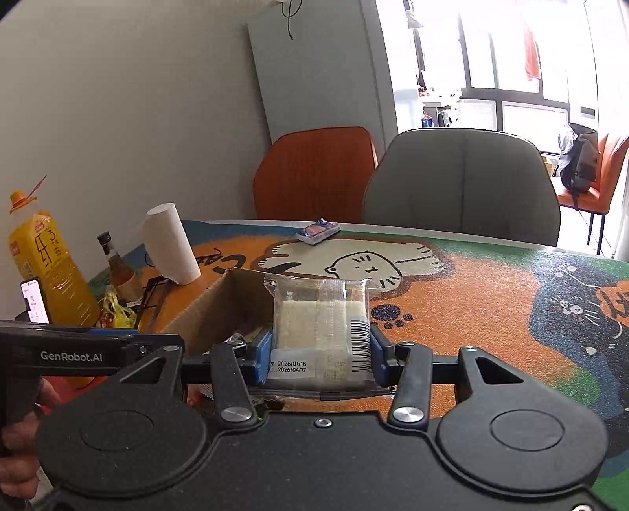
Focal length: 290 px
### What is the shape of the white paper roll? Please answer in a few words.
An upright cylinder

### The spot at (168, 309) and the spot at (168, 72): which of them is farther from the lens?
The spot at (168, 72) is farther.

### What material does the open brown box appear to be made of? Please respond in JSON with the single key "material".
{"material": "cardboard"}

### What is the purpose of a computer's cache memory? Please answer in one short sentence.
Cache memory stores frequently used data so that the processor can access it quickly.

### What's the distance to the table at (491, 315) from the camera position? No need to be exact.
I'd say 32 centimeters.

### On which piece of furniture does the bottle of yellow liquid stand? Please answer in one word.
Table

